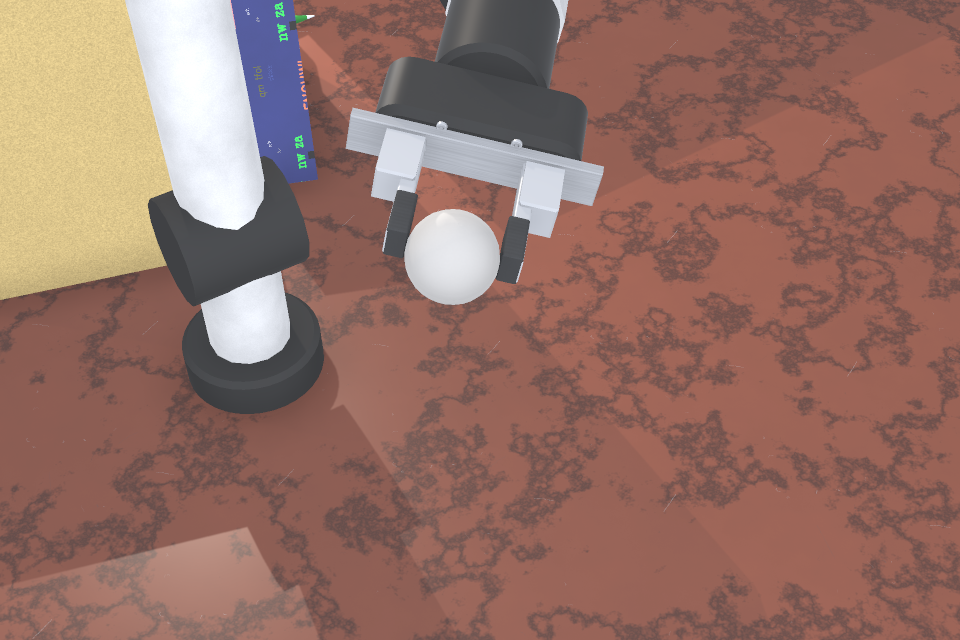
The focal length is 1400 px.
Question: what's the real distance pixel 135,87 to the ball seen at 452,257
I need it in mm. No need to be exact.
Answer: 517 mm

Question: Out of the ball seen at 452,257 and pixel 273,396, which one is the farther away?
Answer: Pixel 273,396

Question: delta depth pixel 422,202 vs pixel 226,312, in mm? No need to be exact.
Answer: 205 mm

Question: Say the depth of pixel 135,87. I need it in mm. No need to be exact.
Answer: 1003 mm

